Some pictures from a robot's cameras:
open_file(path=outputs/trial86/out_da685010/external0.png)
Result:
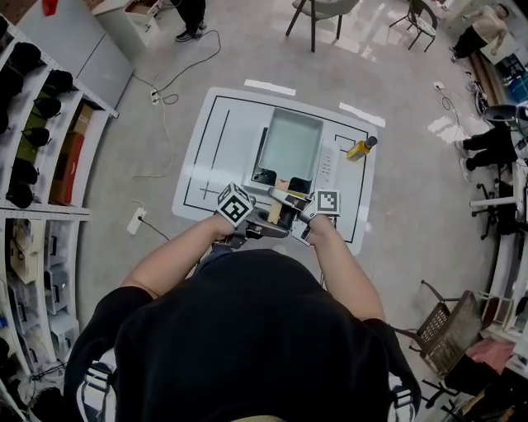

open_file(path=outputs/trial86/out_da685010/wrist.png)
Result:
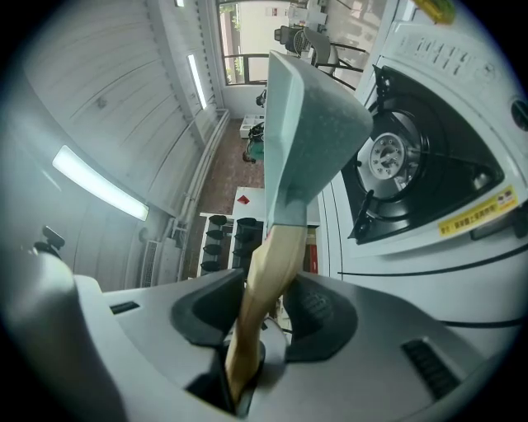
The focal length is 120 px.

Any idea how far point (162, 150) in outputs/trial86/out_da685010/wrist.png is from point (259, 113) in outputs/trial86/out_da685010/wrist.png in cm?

Around 292 cm.

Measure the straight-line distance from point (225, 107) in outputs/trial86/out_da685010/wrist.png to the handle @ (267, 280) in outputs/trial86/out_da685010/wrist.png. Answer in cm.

Looks like 449 cm.

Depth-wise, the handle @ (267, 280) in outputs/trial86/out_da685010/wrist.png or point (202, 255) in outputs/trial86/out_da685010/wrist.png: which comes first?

The handle @ (267, 280) in outputs/trial86/out_da685010/wrist.png is closer.

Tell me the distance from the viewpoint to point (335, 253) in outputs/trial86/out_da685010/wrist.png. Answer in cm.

That's 35 cm.

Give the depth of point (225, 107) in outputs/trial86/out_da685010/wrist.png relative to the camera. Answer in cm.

Roughly 305 cm from the viewpoint.

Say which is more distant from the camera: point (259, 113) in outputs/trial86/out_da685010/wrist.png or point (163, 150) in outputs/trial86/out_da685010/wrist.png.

It would be point (259, 113) in outputs/trial86/out_da685010/wrist.png.

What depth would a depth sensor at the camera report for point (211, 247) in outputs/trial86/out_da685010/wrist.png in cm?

Looks like 149 cm.

